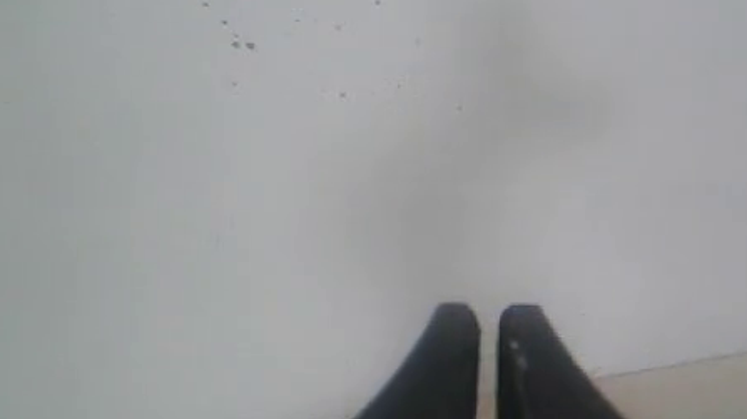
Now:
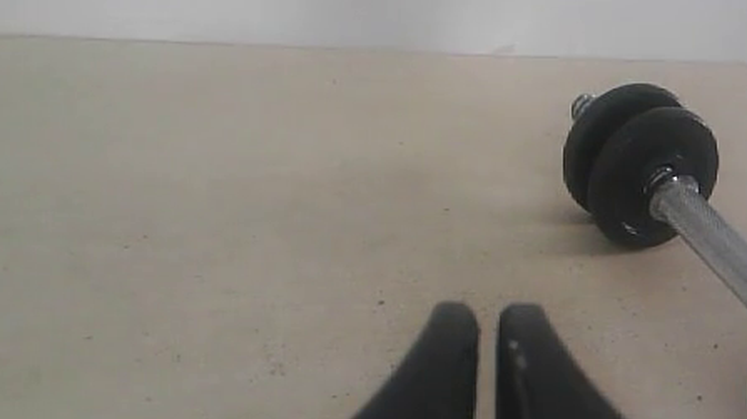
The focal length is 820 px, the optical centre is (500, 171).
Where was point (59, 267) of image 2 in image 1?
out of view
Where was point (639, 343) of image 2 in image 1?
out of view
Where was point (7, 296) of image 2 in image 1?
out of view
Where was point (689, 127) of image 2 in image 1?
out of view
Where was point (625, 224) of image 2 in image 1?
out of view
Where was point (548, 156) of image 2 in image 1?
out of view
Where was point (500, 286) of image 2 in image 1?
out of view
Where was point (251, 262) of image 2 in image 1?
out of view
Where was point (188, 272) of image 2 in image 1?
out of view
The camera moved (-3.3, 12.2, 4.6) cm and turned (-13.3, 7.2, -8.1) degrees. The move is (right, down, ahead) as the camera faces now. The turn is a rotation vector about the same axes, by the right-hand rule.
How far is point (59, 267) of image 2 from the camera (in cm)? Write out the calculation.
Match in image 1: out of view, so can't triangulate
Depth ≈ 40.1 cm
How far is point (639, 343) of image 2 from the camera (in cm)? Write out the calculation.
Match in image 1: out of view, so can't triangulate
Depth ≈ 44.3 cm
